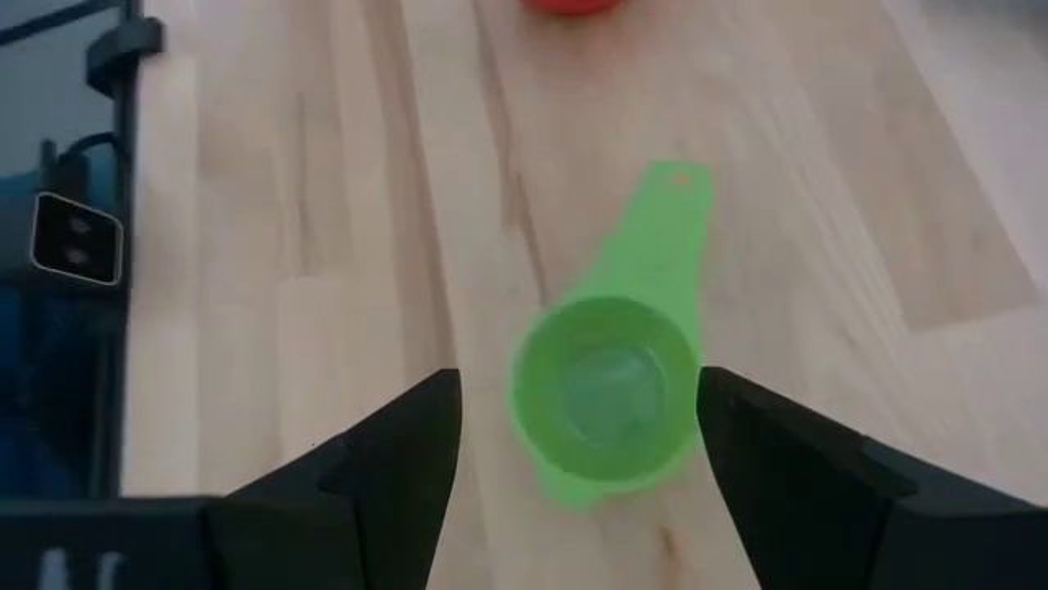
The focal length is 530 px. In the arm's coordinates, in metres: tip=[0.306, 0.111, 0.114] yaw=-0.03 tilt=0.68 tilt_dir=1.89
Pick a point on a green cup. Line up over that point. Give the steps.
Green cup: at (609, 354)
Where the gripper would land: (627, 418)
Gap right in the picture ≈ -0.006 m
Gap up in the picture ≈ 0.027 m
Picture right, in the arm's axes = (cos(yaw), sin(yaw)) = (cos(-0.03), sin(-0.03)) = (1.000, -0.030)
Picture up, in the arm's axes = (-sin(yaw), cos(yaw)) = (0.030, 1.000)
Move = gap right × picture right + gap up × picture up = -0.006 × (1.000, -0.030) + 0.027 × (0.030, 1.000) = (-0.005, 0.027) m
Target = tip + move = (0.306, 0.111) + (-0.005, 0.027) = (0.301, 0.138) m
Length of the move = √((-0.005)² + 0.027²) = 0.027 m
Lined up before moving (within 0.02 m)? 0.027 ≥ 0.02, so no
